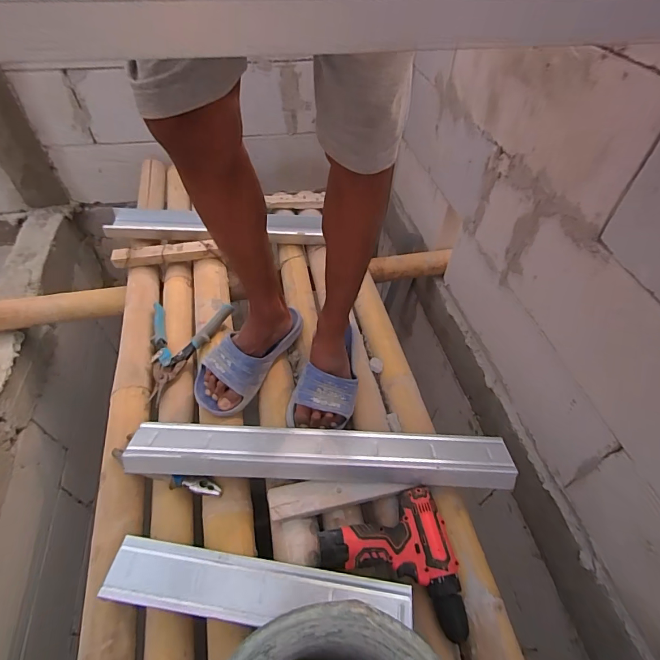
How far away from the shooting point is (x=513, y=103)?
72.9 centimetres

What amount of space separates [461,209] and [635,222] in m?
0.474

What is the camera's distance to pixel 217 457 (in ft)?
2.057

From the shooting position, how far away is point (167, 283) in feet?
2.994

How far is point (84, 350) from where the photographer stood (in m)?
1.287

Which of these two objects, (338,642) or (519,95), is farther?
(519,95)

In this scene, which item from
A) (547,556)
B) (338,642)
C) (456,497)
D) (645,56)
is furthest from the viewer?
(547,556)

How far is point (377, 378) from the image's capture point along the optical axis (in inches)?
31.01

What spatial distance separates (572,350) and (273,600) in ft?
1.964

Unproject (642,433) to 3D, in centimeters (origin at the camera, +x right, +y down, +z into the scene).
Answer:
(45.2, 14.9, 57.5)

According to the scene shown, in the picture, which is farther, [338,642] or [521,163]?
[521,163]

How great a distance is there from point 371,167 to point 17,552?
42.00 inches

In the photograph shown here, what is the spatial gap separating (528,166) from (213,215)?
561 mm

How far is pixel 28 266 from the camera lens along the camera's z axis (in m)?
1.105

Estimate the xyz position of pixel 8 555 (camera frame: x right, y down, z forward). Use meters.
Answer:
(-0.674, 0.472, 0.834)

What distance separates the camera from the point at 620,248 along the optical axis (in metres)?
0.554

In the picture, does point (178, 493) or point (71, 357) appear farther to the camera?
point (71, 357)

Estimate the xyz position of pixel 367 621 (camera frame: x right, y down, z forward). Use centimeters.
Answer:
(3.9, 30.8, 42.0)

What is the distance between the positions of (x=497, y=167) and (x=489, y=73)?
6.92 inches

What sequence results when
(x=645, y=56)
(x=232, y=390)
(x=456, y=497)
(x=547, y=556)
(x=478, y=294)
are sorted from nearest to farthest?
(x=645, y=56)
(x=456, y=497)
(x=232, y=390)
(x=547, y=556)
(x=478, y=294)

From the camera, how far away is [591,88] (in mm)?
559

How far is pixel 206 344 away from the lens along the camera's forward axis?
0.786 meters

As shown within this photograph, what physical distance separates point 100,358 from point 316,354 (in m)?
0.991
